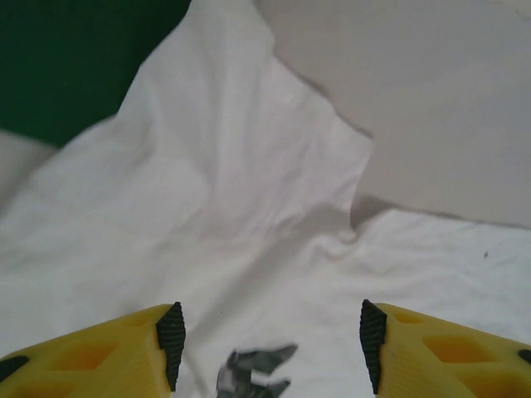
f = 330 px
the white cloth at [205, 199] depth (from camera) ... 24.4 cm
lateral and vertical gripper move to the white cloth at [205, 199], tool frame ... left: 4.8 cm; down: 3.4 cm
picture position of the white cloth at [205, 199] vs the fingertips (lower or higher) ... higher
